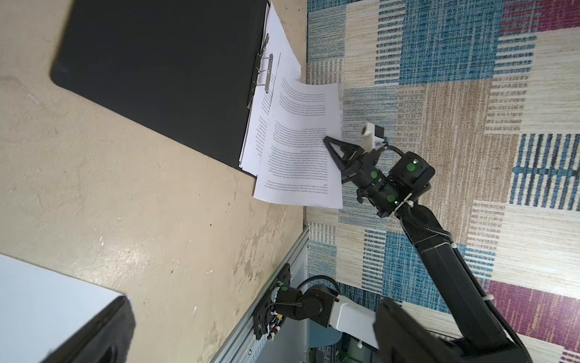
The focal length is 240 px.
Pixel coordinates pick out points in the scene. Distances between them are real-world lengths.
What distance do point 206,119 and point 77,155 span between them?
164 mm

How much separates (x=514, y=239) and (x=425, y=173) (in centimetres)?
34.4

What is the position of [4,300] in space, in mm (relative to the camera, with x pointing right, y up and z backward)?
(-198, -78, -146)

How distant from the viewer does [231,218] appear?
405 millimetres

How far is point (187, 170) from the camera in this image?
0.981ft

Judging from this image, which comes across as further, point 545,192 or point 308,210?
point 308,210

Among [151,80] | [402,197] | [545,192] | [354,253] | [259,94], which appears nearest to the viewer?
[151,80]

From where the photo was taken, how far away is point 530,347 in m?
0.736

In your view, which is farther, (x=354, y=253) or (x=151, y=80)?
(x=354, y=253)

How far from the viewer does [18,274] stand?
15.2 cm

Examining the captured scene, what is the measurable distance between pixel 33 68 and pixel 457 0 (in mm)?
812

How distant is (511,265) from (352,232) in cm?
38.5

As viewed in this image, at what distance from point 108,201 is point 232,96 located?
23.1 cm

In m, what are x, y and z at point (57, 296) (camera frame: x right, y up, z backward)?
(-0.188, -0.087, -0.176)

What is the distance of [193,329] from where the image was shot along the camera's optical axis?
338 millimetres

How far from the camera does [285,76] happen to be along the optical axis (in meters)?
0.559

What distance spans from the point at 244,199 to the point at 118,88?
27.1cm

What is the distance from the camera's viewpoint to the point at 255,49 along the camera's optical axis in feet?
1.393

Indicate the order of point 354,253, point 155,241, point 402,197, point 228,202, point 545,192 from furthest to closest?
point 354,253 → point 545,192 → point 402,197 → point 228,202 → point 155,241

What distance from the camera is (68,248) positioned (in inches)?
7.10

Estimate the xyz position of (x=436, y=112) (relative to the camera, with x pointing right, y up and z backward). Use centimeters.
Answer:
(37.5, 17.0, -68.2)

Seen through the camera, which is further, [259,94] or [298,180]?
[298,180]

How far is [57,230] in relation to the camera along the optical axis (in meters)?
0.172
